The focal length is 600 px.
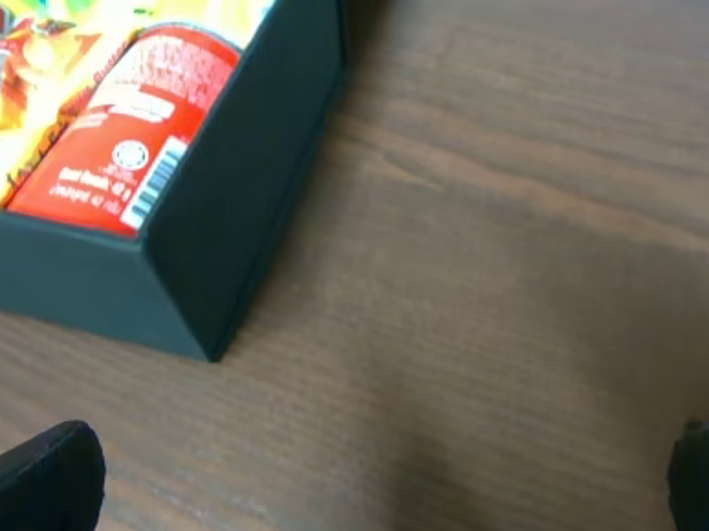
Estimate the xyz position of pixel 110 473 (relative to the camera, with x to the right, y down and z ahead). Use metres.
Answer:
(-0.082, 0.070, 0.205)

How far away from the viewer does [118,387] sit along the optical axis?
22.2cm

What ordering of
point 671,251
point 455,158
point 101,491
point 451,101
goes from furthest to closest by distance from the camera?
point 451,101 → point 455,158 → point 671,251 → point 101,491

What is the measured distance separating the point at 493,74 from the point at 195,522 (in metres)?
0.25

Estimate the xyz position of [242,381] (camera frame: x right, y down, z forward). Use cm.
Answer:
(-4.1, 4.3, 22.1)

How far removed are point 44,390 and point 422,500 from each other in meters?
0.14

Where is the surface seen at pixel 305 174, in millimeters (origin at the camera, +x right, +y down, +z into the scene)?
(-22, -42, 275)

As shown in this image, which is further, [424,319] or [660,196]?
[660,196]

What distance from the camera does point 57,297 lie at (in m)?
0.21

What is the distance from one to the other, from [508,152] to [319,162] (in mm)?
89

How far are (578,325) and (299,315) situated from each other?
10.8 centimetres

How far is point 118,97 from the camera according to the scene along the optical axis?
0.675ft

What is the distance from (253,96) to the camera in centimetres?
21.0

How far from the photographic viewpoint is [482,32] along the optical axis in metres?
0.33

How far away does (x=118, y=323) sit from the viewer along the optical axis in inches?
8.53

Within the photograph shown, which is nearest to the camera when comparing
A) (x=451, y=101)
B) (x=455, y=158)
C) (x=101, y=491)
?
(x=101, y=491)

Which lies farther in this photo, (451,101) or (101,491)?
(451,101)

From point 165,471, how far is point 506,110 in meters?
0.22

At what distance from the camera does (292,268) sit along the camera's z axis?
0.811 ft

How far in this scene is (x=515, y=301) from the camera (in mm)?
234

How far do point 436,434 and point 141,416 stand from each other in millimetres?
105

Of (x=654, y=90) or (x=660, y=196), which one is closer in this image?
(x=660, y=196)

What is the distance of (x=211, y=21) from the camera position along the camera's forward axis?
24.6 centimetres
